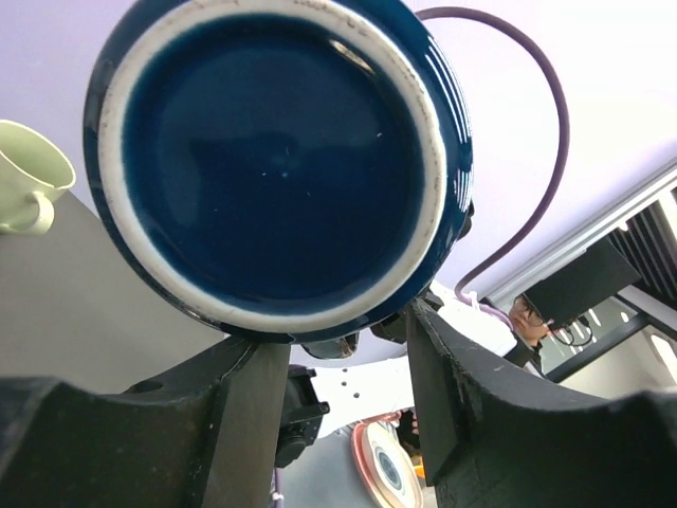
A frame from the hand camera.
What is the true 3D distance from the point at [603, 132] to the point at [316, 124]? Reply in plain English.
The distance is about 80.2 cm.
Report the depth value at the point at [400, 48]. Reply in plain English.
7.9 cm, roughly.
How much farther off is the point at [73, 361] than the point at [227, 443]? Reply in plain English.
Something like 34.4 cm.
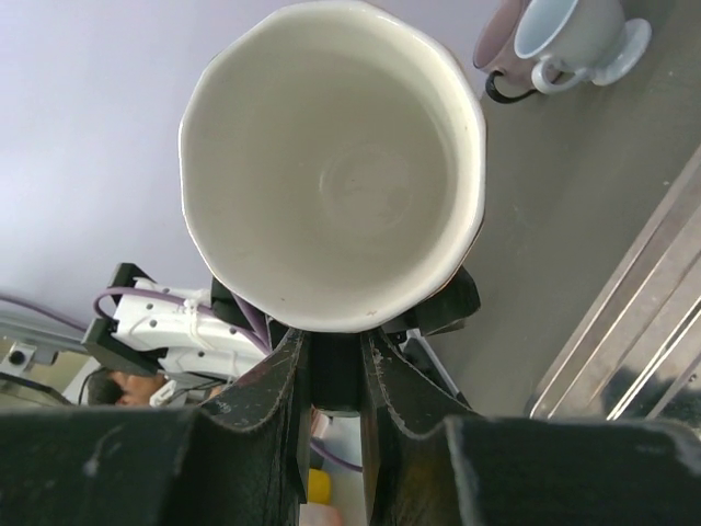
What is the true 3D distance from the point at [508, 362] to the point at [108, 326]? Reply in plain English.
The distance is about 41.0 cm.
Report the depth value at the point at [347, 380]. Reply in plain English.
12.6 cm, roughly.
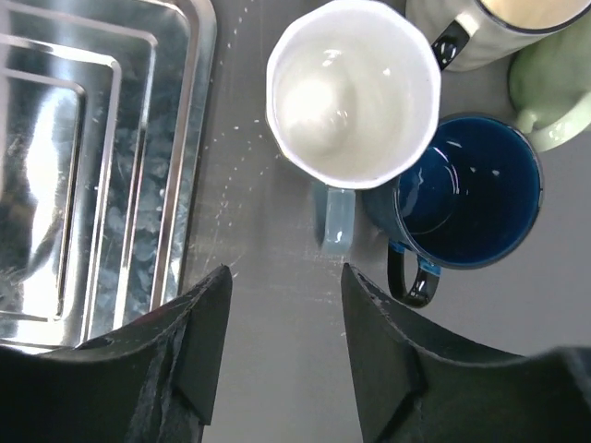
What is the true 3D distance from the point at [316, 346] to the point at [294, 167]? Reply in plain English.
The distance is about 14.5 cm.
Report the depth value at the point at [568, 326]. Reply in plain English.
31.3 cm, roughly.
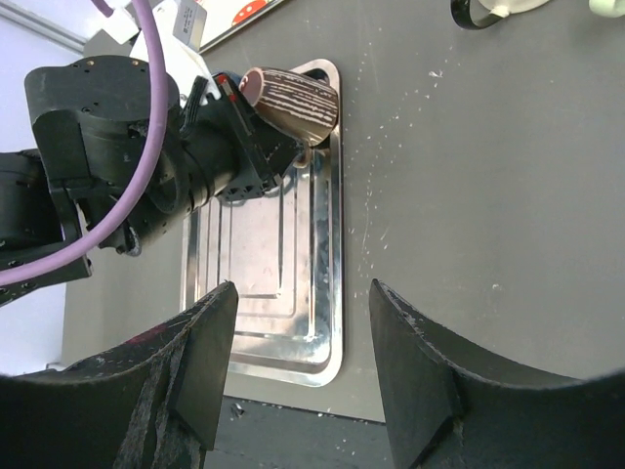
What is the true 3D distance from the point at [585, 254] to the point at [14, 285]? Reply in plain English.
The distance is about 36.7 cm.
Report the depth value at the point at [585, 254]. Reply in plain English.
26.6 cm, roughly.
